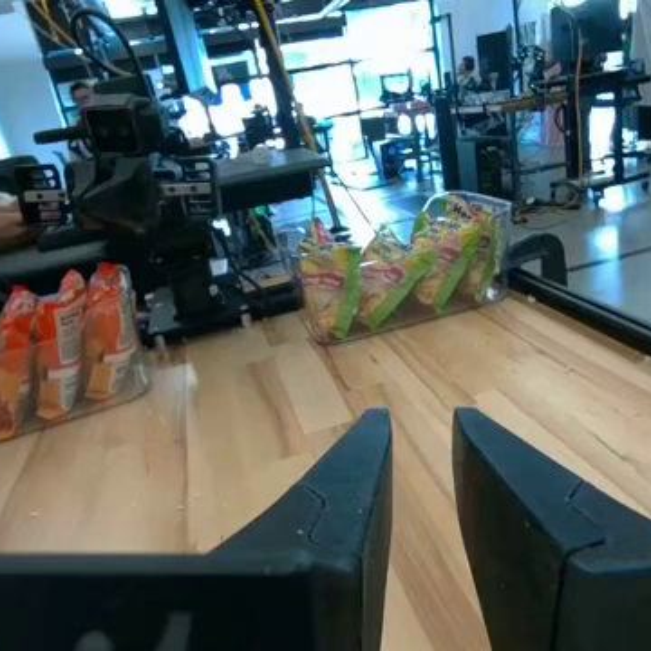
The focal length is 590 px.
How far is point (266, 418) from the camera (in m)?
0.51
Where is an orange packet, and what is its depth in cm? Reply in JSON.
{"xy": [60, 310], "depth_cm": 55.3}
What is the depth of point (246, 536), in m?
0.06
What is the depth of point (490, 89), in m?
4.46
